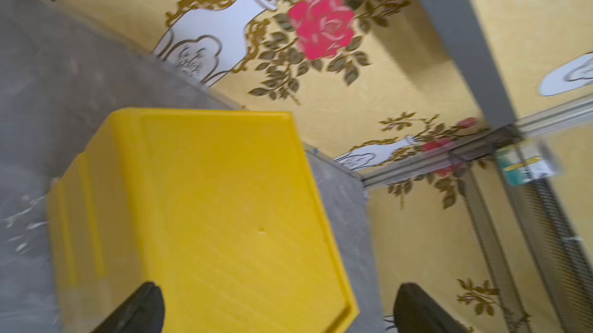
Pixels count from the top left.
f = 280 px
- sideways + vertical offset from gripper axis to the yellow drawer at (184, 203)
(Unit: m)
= 0.059 left, then 0.031 down
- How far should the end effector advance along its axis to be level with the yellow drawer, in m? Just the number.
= 0.085
